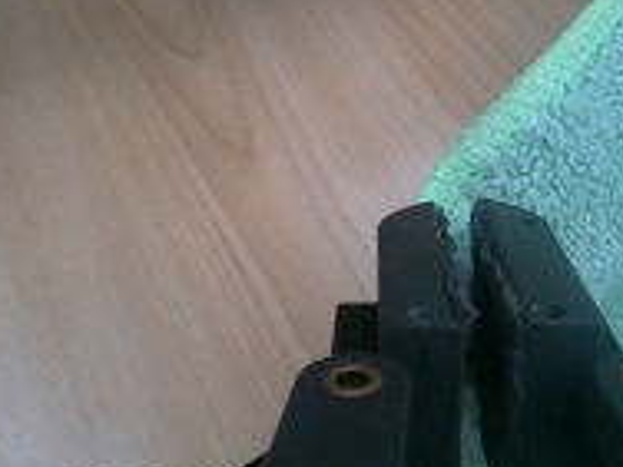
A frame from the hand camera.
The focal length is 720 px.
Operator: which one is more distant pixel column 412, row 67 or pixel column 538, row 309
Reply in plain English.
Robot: Pixel column 412, row 67, it's more distant.
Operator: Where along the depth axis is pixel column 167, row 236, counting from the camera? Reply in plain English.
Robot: It's 19.1 cm away.
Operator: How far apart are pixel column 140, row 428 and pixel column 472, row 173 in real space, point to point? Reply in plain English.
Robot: About 9.7 cm, straight-line.
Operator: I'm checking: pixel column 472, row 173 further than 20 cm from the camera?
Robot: Nope.
